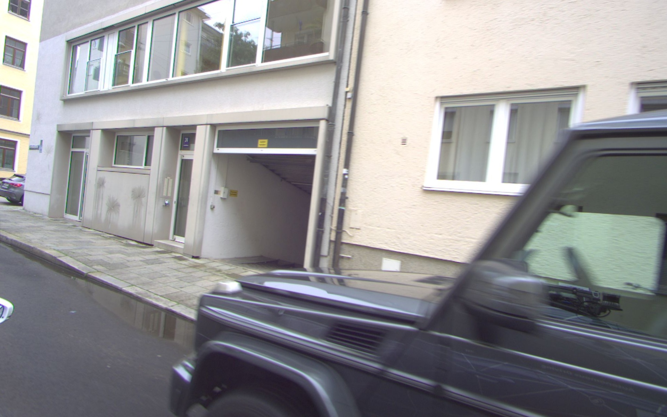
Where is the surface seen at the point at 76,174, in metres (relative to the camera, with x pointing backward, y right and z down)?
(-12.07, -9.10, -1.46)

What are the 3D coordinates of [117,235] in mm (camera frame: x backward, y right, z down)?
(-9258, -5880, 445)

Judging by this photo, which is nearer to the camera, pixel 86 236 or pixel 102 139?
pixel 86 236

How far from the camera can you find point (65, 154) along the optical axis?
38.6 feet

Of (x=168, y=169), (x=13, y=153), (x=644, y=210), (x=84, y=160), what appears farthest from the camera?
(x=13, y=153)

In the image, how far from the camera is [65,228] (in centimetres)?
974

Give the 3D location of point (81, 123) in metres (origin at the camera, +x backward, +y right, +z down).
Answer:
(-10.55, -7.79, -2.79)

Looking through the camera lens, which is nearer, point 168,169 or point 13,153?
point 168,169

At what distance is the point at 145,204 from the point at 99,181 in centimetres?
244

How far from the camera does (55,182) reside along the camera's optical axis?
1160cm

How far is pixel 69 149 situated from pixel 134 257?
7595 millimetres

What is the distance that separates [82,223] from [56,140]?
370 centimetres

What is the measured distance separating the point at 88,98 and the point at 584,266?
1333 cm

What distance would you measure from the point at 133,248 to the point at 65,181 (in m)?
6.32

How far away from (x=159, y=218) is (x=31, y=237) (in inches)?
111

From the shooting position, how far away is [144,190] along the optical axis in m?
8.64

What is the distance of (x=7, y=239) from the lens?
7.66 metres

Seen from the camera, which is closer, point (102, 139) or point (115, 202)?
point (115, 202)

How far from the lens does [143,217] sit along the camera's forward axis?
8.66 meters

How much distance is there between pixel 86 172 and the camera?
36.9 ft

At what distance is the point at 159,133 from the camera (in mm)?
8454

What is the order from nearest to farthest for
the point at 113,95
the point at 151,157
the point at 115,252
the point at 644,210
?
the point at 644,210
the point at 115,252
the point at 151,157
the point at 113,95

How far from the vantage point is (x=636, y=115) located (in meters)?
1.02
